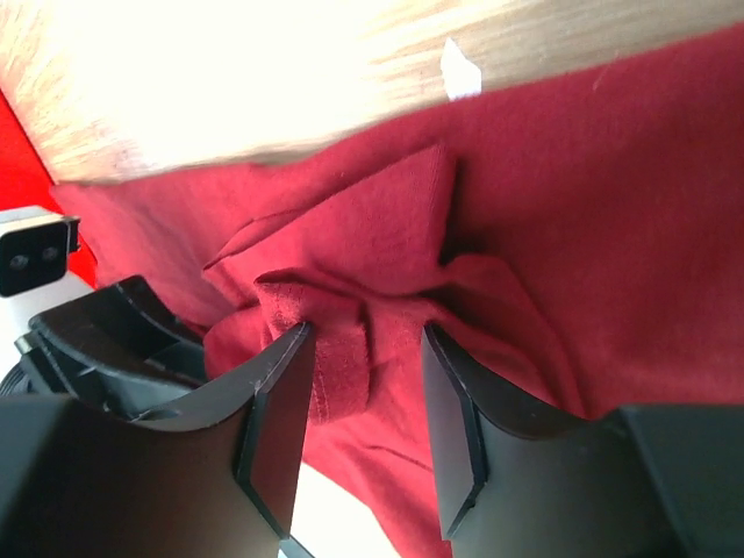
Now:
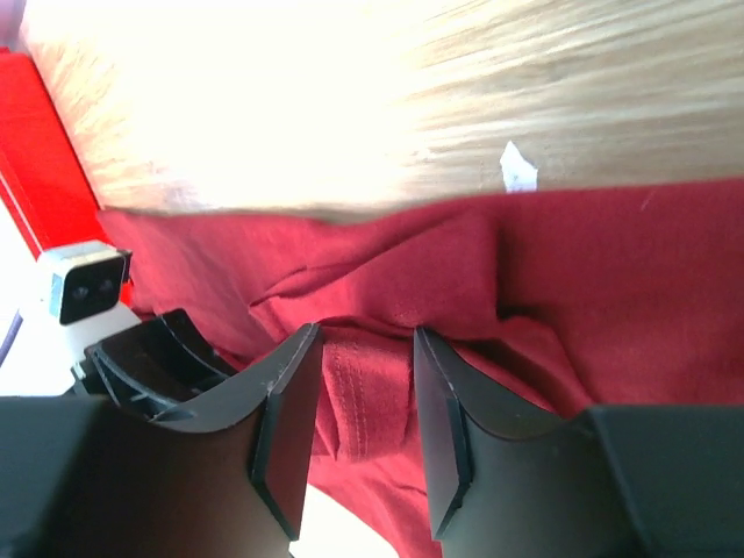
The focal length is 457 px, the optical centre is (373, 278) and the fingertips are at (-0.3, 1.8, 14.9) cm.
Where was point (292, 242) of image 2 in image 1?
[236, 192]
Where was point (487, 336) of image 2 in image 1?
[439, 282]
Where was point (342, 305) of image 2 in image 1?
[289, 255]
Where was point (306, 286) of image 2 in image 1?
[254, 239]
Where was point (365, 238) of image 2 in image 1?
[308, 178]
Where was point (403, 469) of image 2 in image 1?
[370, 428]
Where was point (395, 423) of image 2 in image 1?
[356, 381]
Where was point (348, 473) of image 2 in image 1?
[319, 438]
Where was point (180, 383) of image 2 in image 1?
[134, 353]
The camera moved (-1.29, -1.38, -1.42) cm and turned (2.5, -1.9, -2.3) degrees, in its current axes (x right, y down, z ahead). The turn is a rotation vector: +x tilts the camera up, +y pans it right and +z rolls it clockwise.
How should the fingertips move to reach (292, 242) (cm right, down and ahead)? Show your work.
Match in image 1: (236, 192)
Lens distortion: small
Corrected for the turn = (236, 192) rotated by (-2.5, 1.9, 2.3) degrees = (256, 208)
Disparity in x = 256 - 292 = -36 px
Pixels from centre = 256 - 373 = -117 px
Depth = (focal length * move right - pixels from centre * move ahead) / disparity = (457 * (-1.29) - (-117) * (-1.42)) / (-36) = (-589.53 - 166.14) / (-36) = -755.67 / (-36) = 21.0 cm
Right of the camera = (x - centre x) * depth / focal length = (292 - 373) * 21.0 / 457 = -3.7 cm
Down from the camera = (y - centre y) * depth / focal length = (242 - 278) * 21.0 / 457 = -1.7 cm
Offset = (right, down, depth) - fingertips = (-3.7, -1.7, 21.0) - (-0.3, 1.8, 14.9) = (-3.4, -3.5, 6.1) cm
Is that point where the fingertips would close? no
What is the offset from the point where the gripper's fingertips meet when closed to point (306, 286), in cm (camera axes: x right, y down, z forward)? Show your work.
Match in image 1: (254, 239)
Lens distortion: small
Corrected for the turn = (254, 239) rotated by (-2.5, 1.9, 2.3) degrees = (272, 255)
Disparity in x = 272 - 306 = -34 px
Pixels from centre = 272 - 373 = -101 px
Depth = (focal length * move right - pixels from centre * move ahead) / disparity = (457 * (-1.29) - (-101) * (-1.42)) / (-34) = (-589.53 - 143.42) / (-34) = -732.95 / (-34) = 21.6 cm
Right of the camera = (x - centre x) * depth / focal length = (306 - 373) * 21.6 / 457 = -3.2 cm
Down from the camera = (y - centre y) * depth / focal length = (286 - 278) * 21.6 / 457 = 0.4 cm
Offset = (right, down, depth) - fingertips = (-3.2, 0.4, 21.6) - (-0.3, 1.8, 14.9) = (-2.9, -1.4, 6.7) cm
Is that point where the fingertips would close? no
